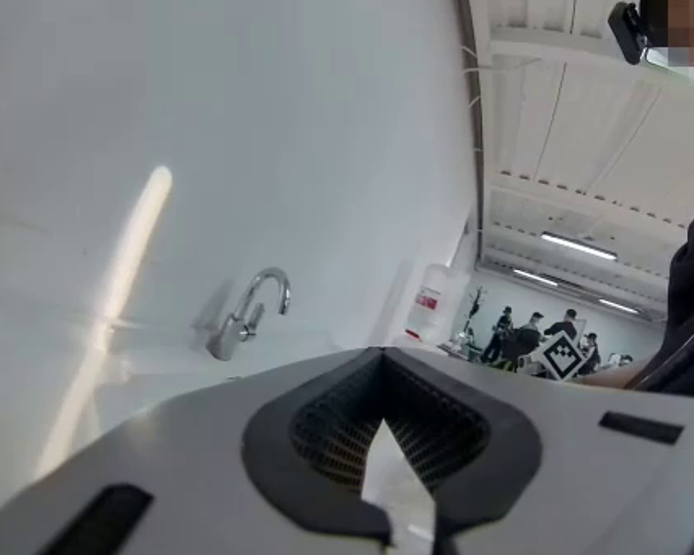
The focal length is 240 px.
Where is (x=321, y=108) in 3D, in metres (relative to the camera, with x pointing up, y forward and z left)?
(0.467, 0.589, 0.083)

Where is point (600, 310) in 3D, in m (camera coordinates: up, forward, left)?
(-1.172, 4.501, -6.382)

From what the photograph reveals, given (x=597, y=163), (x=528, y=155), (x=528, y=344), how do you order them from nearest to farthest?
(x=597, y=163), (x=528, y=155), (x=528, y=344)

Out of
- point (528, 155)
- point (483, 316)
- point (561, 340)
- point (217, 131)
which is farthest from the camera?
point (483, 316)

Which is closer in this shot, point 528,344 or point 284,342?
point 284,342

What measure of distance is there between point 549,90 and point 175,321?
2550mm

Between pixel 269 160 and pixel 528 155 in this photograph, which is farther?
pixel 528 155

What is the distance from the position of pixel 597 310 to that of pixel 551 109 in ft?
20.275

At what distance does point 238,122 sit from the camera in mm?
447

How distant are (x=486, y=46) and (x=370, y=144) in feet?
4.075

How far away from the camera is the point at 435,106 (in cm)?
112.9

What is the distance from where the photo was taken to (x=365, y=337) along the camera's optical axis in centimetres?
149.9

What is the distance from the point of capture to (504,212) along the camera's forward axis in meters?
3.639

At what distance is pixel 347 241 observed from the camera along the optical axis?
0.963 metres

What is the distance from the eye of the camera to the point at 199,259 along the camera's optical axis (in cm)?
52.3

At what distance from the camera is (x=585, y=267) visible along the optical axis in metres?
4.044

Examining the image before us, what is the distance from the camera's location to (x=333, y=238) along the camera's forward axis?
880 mm

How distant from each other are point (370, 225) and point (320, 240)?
31.7 centimetres

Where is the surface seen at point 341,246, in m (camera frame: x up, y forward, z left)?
(0.117, 0.940, 0.023)

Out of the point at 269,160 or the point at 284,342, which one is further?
the point at 284,342

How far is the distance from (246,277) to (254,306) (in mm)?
97

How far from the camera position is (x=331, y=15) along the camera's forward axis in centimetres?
44.3

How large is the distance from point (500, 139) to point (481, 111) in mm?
639
